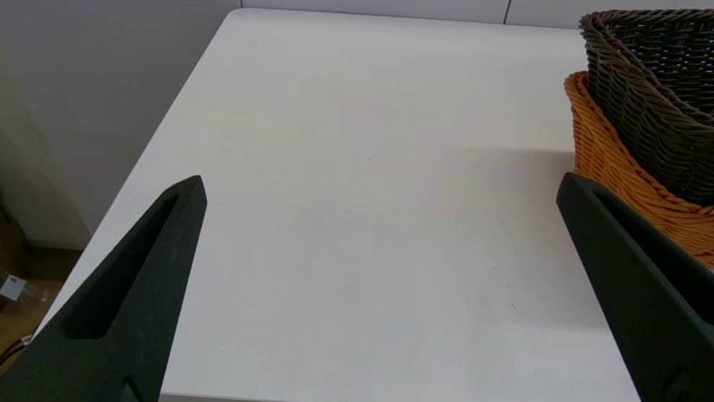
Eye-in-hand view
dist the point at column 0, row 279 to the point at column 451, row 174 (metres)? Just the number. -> 1.088
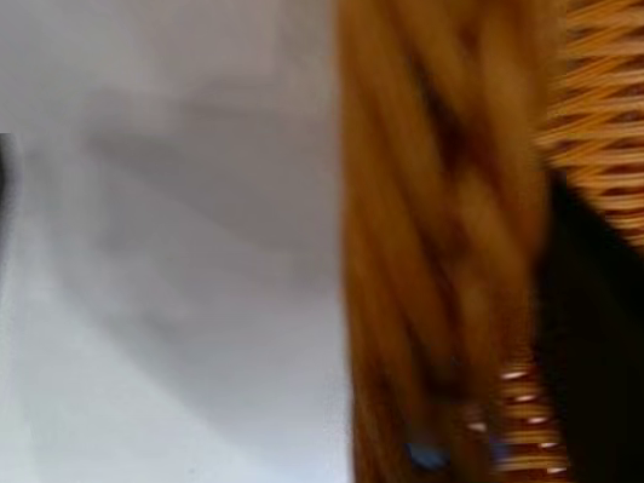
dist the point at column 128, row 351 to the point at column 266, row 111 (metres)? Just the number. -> 0.065
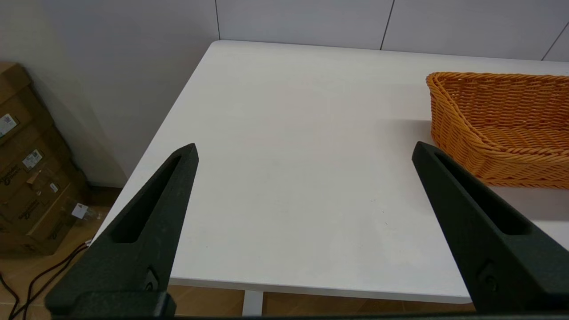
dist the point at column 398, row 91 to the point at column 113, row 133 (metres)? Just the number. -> 0.874
